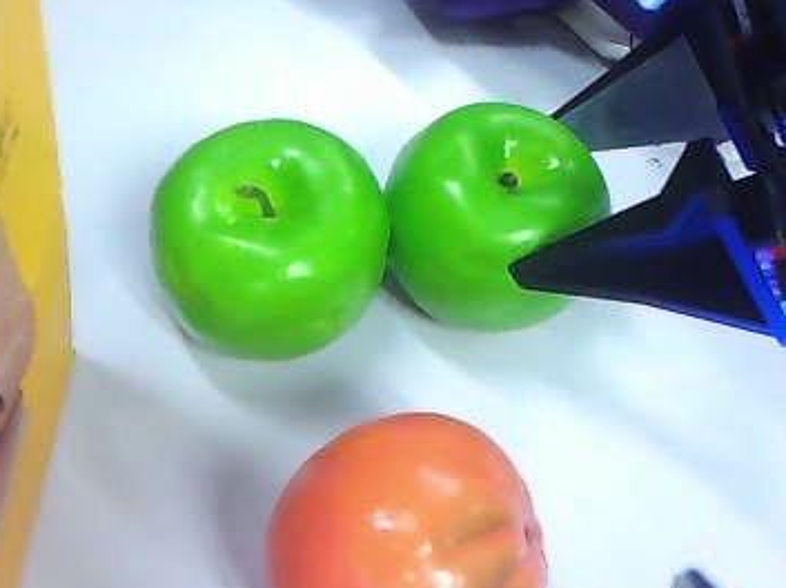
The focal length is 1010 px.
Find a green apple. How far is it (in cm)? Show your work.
Pixel: (497, 181)
Endpoints: (439, 320), (536, 112)
Apparent span = sqrt((536 - 439)^2 + (320 - 112)^2) = 230 px
Physical span ≈ 8.1 cm
Distance from the camera = focal length * physical span / apparent span = 1010 * 8.1 / 230 = 35.6 cm
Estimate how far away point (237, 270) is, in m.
0.309
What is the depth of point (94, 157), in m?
0.397
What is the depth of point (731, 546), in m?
0.346
